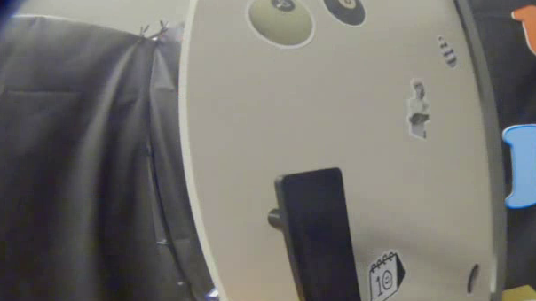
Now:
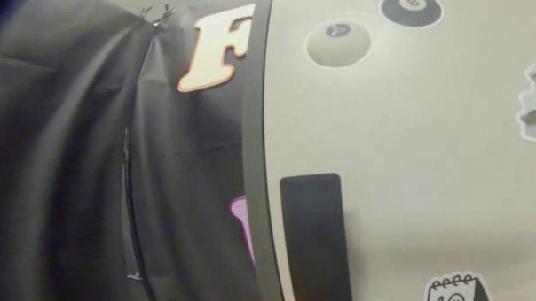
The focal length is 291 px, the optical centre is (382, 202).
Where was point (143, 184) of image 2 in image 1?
[161, 177]
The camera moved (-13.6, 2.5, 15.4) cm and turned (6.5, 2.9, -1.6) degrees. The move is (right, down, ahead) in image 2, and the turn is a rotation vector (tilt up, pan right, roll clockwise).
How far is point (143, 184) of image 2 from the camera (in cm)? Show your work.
Match in image 1: (161, 177)
Lens distortion: too large to triangulate
Depth ≈ 59.1 cm
